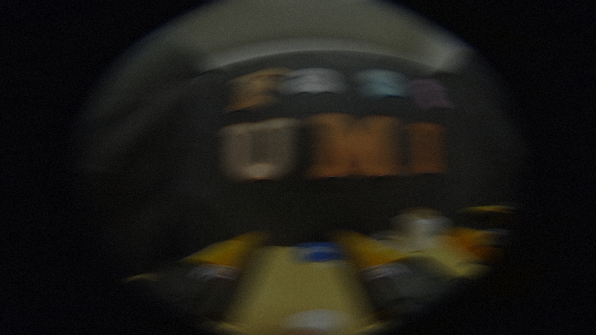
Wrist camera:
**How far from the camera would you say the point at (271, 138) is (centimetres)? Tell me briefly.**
The camera is 65.8 cm from the point at (271, 138).

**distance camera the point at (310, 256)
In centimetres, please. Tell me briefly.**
About 51.9 cm.

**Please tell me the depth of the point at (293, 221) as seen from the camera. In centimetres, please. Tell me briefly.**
Its depth is about 63.6 cm.

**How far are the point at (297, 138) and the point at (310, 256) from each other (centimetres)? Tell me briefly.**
The distance is about 58.3 cm.

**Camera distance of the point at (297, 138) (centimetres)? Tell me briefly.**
Approximately 64.9 cm.

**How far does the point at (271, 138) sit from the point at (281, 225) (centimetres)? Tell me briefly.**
I get 45.8 cm.

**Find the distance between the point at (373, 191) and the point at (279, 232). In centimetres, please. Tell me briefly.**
About 48.0 cm apart.

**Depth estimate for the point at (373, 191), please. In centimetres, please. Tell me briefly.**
It's 59.2 cm away.

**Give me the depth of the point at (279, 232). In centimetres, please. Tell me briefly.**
The camera is 64.0 cm from the point at (279, 232).

